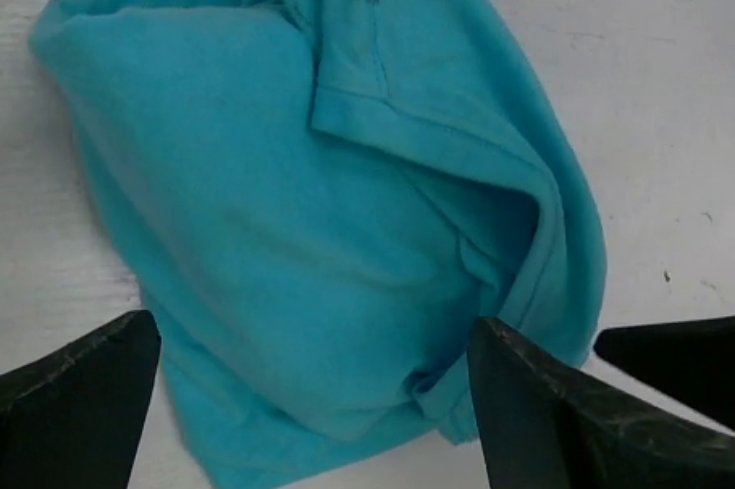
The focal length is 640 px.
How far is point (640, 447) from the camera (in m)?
0.071
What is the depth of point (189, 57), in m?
0.201
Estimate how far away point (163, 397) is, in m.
0.271
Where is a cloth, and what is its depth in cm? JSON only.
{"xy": [335, 178], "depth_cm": 24.0}
